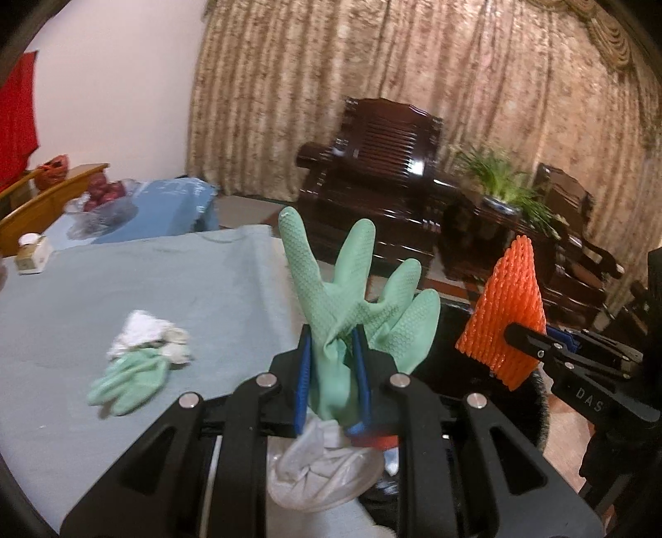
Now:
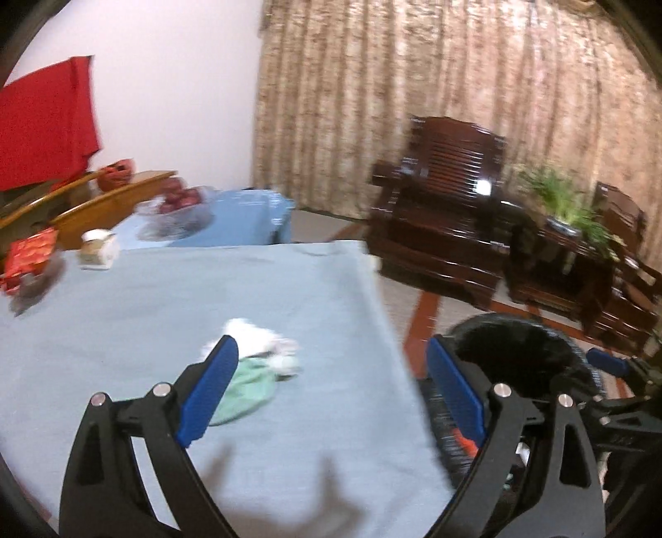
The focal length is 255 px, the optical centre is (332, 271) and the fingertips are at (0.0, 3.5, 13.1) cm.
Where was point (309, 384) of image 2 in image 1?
[202, 372]
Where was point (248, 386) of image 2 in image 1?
[144, 374]
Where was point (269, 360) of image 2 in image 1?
[163, 349]
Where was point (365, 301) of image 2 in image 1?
[260, 287]
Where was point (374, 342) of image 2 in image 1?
[265, 329]
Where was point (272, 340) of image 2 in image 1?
[164, 329]
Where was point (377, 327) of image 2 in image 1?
[268, 313]
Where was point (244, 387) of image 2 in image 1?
[140, 374]
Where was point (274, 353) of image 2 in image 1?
[168, 342]
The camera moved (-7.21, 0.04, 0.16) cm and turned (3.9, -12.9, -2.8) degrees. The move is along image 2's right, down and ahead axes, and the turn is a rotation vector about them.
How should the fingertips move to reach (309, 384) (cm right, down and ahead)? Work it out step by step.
In image 1: (202, 372)
Lens distortion: too large to triangulate
Depth ~ 27.2 cm
Right of the camera ~ -2.7 cm
Down from the camera ~ 13.0 cm
From the fingertips = (right, down, depth) - fingertips = (-2.7, 13.0, 27.2) - (0.0, 3.5, 13.1) = (-2.7, 9.5, 14.1) cm
Would the fingertips close on that exact spot? no
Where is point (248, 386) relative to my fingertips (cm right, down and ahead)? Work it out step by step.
In image 1: (144, 374)
Lens distortion: too large to triangulate
Depth ~ 22.7 cm
Right of the camera ~ -8.5 cm
Down from the camera ~ 11.5 cm
From the fingertips = (right, down, depth) - fingertips = (-8.5, 11.5, 22.7) - (0.0, 3.5, 13.1) = (-8.5, 8.0, 9.6) cm
Would the fingertips close on that exact spot? no
